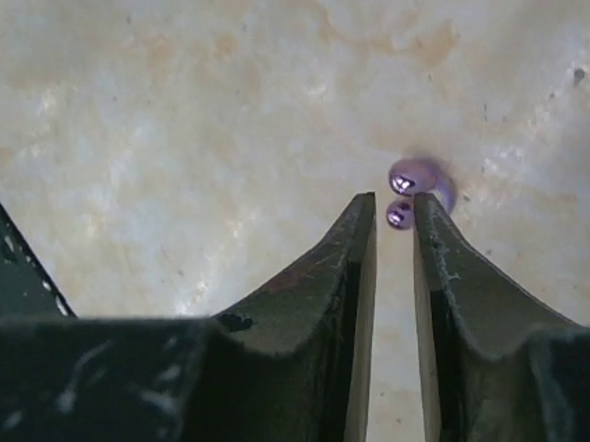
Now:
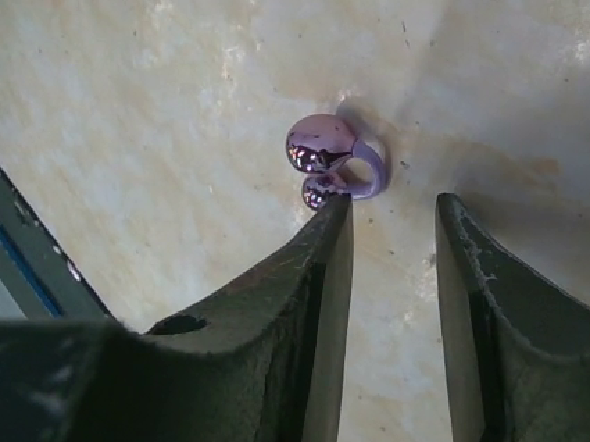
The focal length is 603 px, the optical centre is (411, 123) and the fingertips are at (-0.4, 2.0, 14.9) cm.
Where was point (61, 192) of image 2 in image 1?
[81, 227]
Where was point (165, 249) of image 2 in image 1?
[201, 276]
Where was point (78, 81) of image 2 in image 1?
[153, 126]
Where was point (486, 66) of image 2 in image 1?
[539, 136]
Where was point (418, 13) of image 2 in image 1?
[498, 100]
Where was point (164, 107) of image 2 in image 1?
[247, 152]
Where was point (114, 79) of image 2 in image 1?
[198, 127]
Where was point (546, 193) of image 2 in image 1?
[567, 216]
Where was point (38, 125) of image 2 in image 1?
[78, 163]
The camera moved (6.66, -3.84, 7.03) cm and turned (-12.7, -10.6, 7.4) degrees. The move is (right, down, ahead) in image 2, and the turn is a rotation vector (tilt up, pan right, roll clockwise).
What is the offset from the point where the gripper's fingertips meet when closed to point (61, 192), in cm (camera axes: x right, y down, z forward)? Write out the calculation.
Same point in image 1: (81, 227)
Lens distortion: small
Corrected for the turn = (81, 227) rotated by (12.7, 10.6, -7.4) degrees = (225, 120)
Parallax in x = 225 - 61 = 164 px
Pixels from centre = 225 - 411 = -186 px
Depth = (focal length · move right - pixels from centre · move ahead) / parallax = (603 · 6.66 - (-186) · 7.03) / 164 = (4015.98 - (-1307.58)) / 164 = 5323.56 / 164 = 32.5 cm
Right of the camera ≈ -19.1 cm
Down from the camera ≈ 3.7 cm
From the fingertips = (right, down, depth) - fingertips = (-19.1, 3.7, 32.5) - (-0.4, 2.0, 14.9) = (-18.7, 1.7, 17.6) cm
Between the fingers? no
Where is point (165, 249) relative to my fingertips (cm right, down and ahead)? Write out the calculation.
Same point in image 1: (201, 276)
Lens distortion: small
Corrected for the turn = (201, 276) rotated by (12.7, 10.6, -7.4) degrees = (336, 152)
Parallax in x = 336 - 165 = 171 px
Pixels from centre = 336 - 411 = -75 px
Depth = (focal length · move right - pixels from centre · move ahead) / parallax = (603 · 6.66 - (-75) · 7.03) / 171 = (4015.98 - (-527.25)) / 171 = 4543.23 / 171 = 26.6 cm
Right of the camera = (x - centre x) · depth / focal length = (165 - 411) · 26.6 / 603 = -10.9 cm
Down from the camera = (y - centre y) · depth / focal length = (249 - 123) · 26.6 / 603 = 5.6 cm
From the fingertips = (right, down, depth) - fingertips = (-10.9, 5.6, 26.6) - (-0.4, 2.0, 14.9) = (-10.5, 3.6, 11.7) cm
Between the fingers? no
